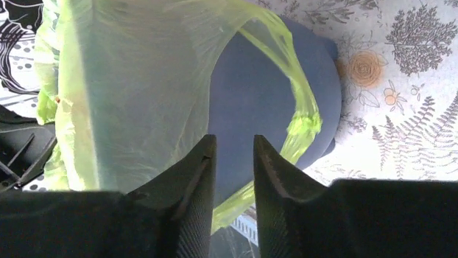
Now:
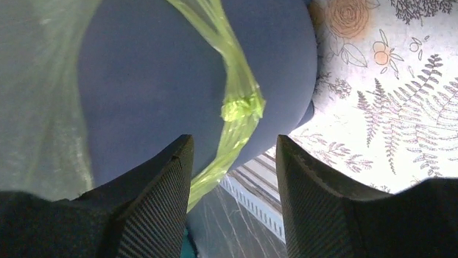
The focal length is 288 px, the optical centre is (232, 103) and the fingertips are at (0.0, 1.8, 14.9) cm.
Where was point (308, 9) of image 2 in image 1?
[335, 65]
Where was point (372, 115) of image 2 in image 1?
[384, 144]
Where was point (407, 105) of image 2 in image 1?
[411, 133]
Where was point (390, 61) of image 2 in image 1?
[397, 102]
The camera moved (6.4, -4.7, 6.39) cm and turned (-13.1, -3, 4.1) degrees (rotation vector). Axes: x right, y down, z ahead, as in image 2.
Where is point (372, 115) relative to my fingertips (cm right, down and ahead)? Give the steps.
Same point in image 1: (384, 144)
Lens distortion: small
Without the rotation = (384, 144) rotated by (13.1, 3, -4.1) degrees = (404, 66)
Shift in y = 66 - 115 = -49 px
Pixels from centre = 66 - 103 = -37 px
Depth = (focal length × move down - pixels from centre × move ahead) / shift = (288 × (-4.7) - (-37) × 6.39) / (-49) = (-1353.6 - (-236.43)) / (-49) = -1117.17 / (-49) = 22.8 cm
Right of the camera = (x - centre x) × depth / focal length = (372 - 232) × 22.8 / 288 = 11.1 cm
Down from the camera = (y - centre y) × depth / focal length = (115 - 103) × 22.8 / 288 = 1.0 cm
Offset = (right, down, depth) - fingertips = (11.1, 1.0, 22.8) - (0.0, 1.8, 14.9) = (11.1, -0.8, 7.9) cm
Would the fingertips close on that exact spot? no
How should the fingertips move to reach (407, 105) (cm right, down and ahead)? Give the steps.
Same point in image 1: (411, 133)
Lens distortion: small
Without the rotation = (411, 133) rotated by (13.1, 3, -4.1) degrees = (434, 53)
Shift in y = 53 - 105 = -52 px
Pixels from centre = 53 - 103 = -50 px
Depth = (focal length × move down - pixels from centre × move ahead) / shift = (288 × (-4.7) - (-50) × 6.39) / (-52) = (-1353.6 - (-319.5)) / (-52) = -1034.1 / (-52) = 19.9 cm
Right of the camera ≈ 12.3 cm
Down from the camera ≈ 0.1 cm
Offset = (right, down, depth) - fingertips = (12.3, 0.1, 19.9) - (0.0, 1.8, 14.9) = (12.3, -1.7, 5.0) cm
Would the fingertips close on that exact spot? no
